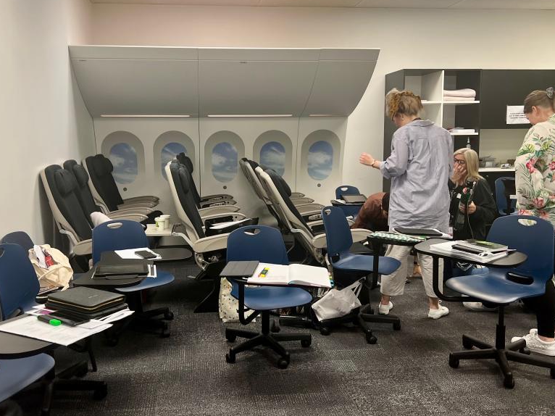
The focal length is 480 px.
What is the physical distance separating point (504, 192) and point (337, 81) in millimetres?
2499

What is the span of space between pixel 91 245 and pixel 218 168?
269 cm

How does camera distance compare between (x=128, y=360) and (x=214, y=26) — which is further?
(x=214, y=26)

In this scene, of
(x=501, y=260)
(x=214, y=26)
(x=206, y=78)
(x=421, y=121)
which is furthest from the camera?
(x=214, y=26)

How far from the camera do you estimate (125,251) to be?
3063mm

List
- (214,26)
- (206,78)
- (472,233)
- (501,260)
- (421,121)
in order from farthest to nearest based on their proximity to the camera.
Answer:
(214,26) → (206,78) → (472,233) → (421,121) → (501,260)

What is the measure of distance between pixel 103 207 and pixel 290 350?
2.72m

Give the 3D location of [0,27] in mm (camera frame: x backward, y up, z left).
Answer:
(-2991, 1176, 1810)

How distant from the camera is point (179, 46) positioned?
629 cm

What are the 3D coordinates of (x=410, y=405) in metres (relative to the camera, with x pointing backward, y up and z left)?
(-2.61, -1.04, -0.70)

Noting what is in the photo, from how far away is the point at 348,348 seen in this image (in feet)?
10.8

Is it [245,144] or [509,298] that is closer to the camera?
[509,298]

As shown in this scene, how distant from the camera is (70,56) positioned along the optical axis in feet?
15.5

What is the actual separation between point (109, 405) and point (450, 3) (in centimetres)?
636

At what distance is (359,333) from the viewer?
355cm

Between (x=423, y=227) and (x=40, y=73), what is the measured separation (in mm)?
3266

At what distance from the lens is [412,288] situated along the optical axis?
460 centimetres

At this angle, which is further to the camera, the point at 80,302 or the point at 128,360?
the point at 128,360

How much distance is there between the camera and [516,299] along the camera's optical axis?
9.16ft

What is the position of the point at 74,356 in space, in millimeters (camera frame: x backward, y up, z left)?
(-3118, -978, 1343)

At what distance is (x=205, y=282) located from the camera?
477 centimetres

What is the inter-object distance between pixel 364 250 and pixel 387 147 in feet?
11.1

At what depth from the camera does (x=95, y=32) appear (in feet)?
20.0
